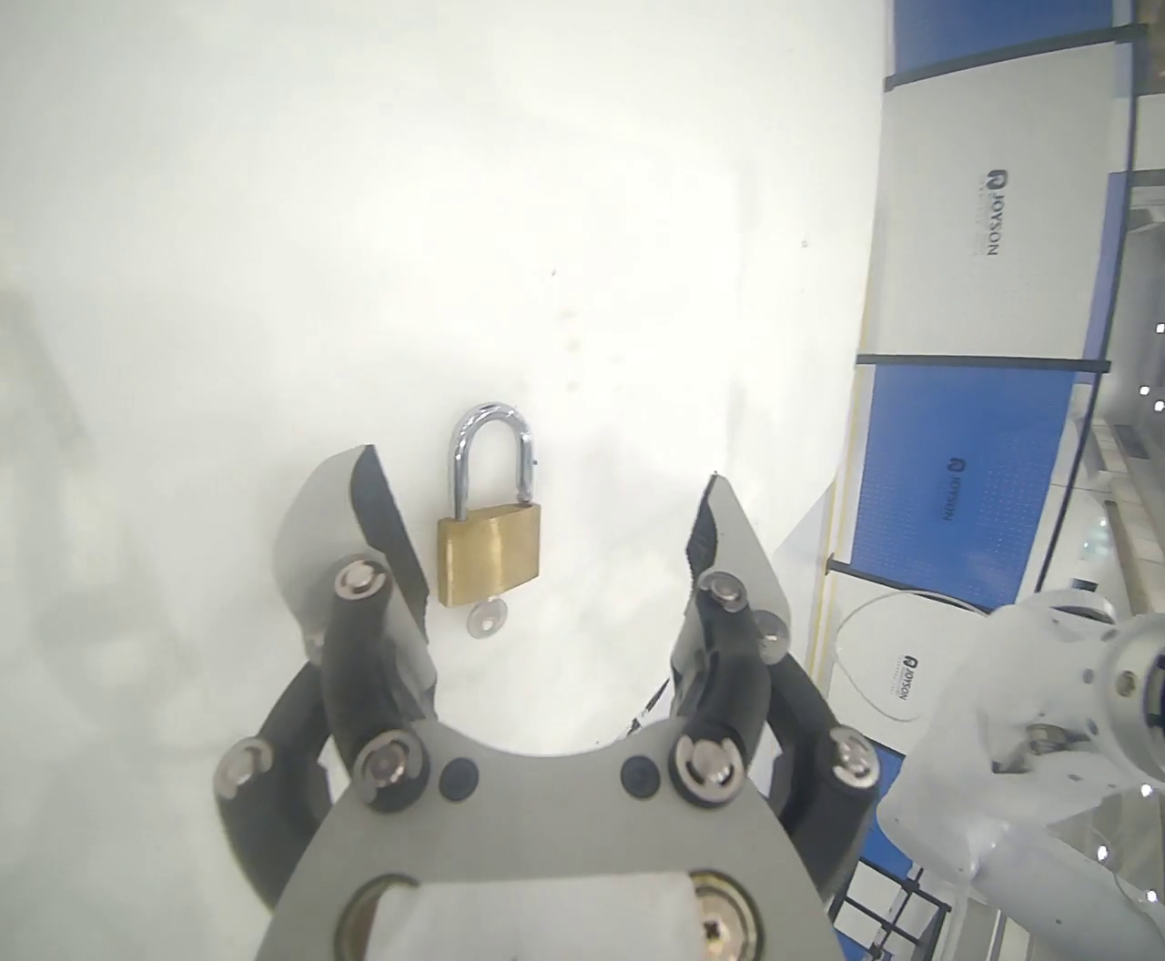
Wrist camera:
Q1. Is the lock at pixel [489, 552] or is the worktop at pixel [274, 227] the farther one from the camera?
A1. The lock.

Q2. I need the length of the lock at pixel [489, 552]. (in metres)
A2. 0.078m.

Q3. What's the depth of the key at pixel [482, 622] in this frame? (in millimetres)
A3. 193mm.

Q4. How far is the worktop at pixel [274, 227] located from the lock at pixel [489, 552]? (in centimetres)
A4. 12.2cm.

